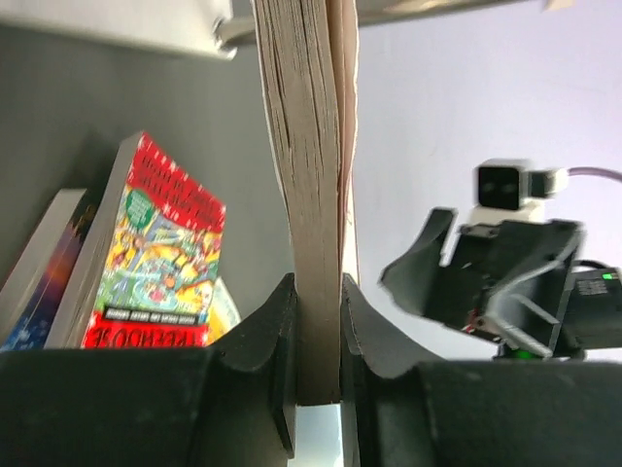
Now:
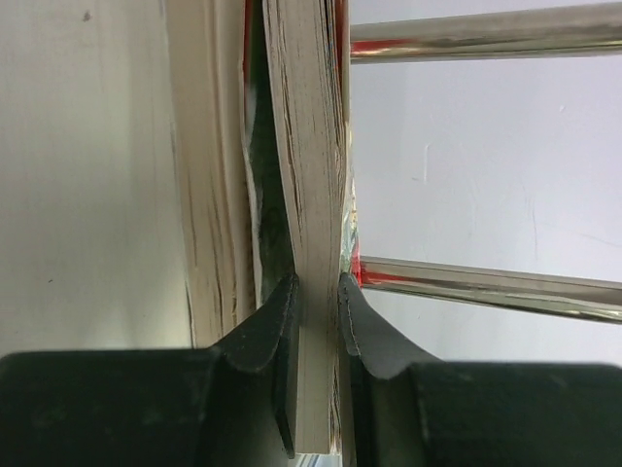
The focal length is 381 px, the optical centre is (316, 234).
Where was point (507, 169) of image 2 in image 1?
[457, 28]
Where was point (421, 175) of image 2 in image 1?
[383, 47]
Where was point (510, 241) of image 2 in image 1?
[467, 98]
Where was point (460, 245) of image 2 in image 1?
[423, 109]
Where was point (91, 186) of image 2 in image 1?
out of view
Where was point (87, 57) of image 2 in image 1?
out of view
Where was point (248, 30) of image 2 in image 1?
out of view
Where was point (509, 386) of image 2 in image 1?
on the gripper
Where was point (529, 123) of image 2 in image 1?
out of view
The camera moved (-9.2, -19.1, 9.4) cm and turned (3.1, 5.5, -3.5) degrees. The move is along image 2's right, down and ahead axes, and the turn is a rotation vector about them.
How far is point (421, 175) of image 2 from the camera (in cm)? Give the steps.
Match in image 1: (383, 47)
Lens distortion: small
Corrected for the turn = (383, 47) rotated by (-3.1, -5.5, 3.5) degrees = (355, 77)
Disparity in y = 77 − 175 = -98 px
Pixels from centre = 77 − 234 = -157 px
Depth = (focal length × move down − pixels from centre × move ahead) ÷ disparity = (381 × (-19.1) − (-157) × 9.4) ÷ (-98) = (-7277.1 − (-1475.8)) ÷ (-98) = -5801.3 ÷ (-98) = 59.2 cm
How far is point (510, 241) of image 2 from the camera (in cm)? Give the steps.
Match in image 1: (467, 98)
Lens distortion: small
Corrected for the turn = (467, 98) rotated by (-3.1, -5.5, 3.5) degrees = (431, 133)
Disparity in y = 133 − 241 = -108 px
Pixels from centre = 133 − 234 = -101 px
Depth = (focal length × move down − pixels from centre × move ahead) ÷ disparity = (381 × (-19.1) − (-101) × 9.4) ÷ (-108) = (-7277.1 − (-949.4)) ÷ (-108) = -6327.7 ÷ (-108) = 58.6 cm
